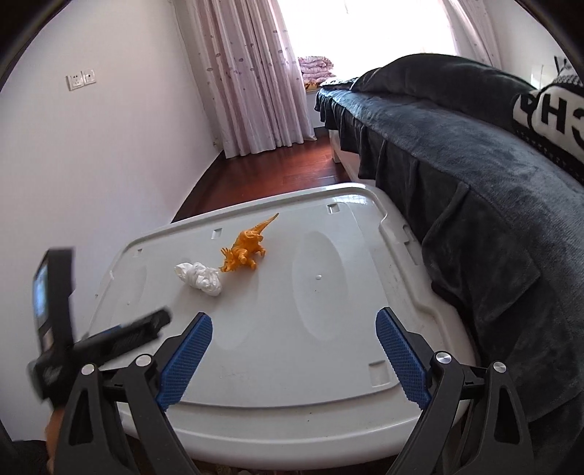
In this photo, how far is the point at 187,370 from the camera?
0.077 metres

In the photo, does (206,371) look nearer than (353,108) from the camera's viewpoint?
Yes

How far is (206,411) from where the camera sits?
0.186 m

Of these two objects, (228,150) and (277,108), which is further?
(228,150)

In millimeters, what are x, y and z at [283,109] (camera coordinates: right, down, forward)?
(-91, -1159, 1556)

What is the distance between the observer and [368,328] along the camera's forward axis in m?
0.225

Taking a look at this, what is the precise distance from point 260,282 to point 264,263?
1.41 inches

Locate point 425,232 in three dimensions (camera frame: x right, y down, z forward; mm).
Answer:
(186, -29, 281)

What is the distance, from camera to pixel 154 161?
3.106 ft

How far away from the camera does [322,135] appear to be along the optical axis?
185.9 cm

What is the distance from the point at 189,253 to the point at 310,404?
0.334 metres

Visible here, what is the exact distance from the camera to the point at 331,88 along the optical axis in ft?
2.995

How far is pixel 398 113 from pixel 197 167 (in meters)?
1.450

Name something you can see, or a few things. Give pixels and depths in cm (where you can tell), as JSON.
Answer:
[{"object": "bed", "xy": [474, 164], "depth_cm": 17.1}, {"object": "dark pillow", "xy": [547, 117]}, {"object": "tissue", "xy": [200, 278], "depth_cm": 29.4}, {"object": "dinosaur", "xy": [246, 247], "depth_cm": 33.0}]

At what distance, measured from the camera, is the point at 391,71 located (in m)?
0.412

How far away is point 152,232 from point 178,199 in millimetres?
825

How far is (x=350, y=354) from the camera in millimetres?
209

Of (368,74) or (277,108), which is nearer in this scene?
(368,74)
